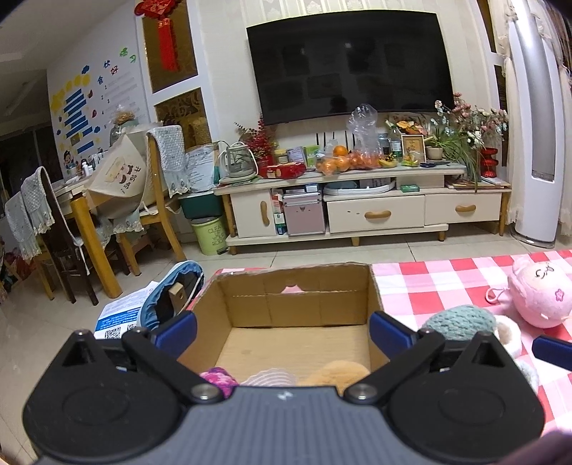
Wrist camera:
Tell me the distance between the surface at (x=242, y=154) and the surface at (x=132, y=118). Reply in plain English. In the real scene, the surface at (x=242, y=154) and the surface at (x=132, y=118) are separated by 0.77 m, point to point.
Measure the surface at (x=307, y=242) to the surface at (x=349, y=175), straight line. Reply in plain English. A string stretched from the surface at (x=307, y=242) to the surface at (x=349, y=175) would measure 0.42 m.
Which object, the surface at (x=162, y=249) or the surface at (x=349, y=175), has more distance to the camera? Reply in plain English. Between the surface at (x=162, y=249) and the surface at (x=349, y=175), the greater distance from the camera belongs to the surface at (x=162, y=249).
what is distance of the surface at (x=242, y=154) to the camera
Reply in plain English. The surface at (x=242, y=154) has a depth from the camera of 1.32 m.
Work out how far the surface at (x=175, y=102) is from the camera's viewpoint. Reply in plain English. As far as I can tell, the surface at (x=175, y=102) is 1.33 m from the camera.
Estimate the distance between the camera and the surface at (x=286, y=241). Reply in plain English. Seen from the camera, the surface at (x=286, y=241) lies at a depth of 1.41 m.
